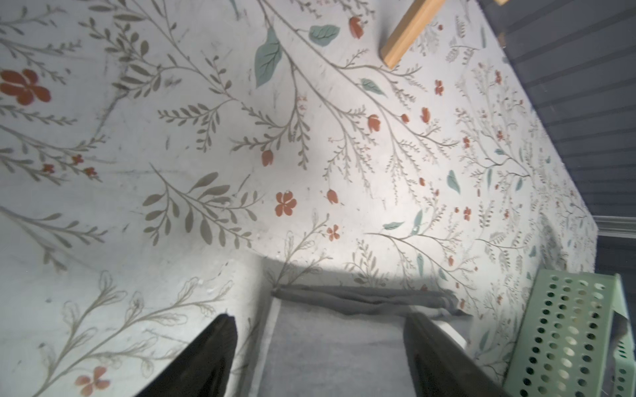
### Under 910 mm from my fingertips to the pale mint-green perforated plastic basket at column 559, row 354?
yes

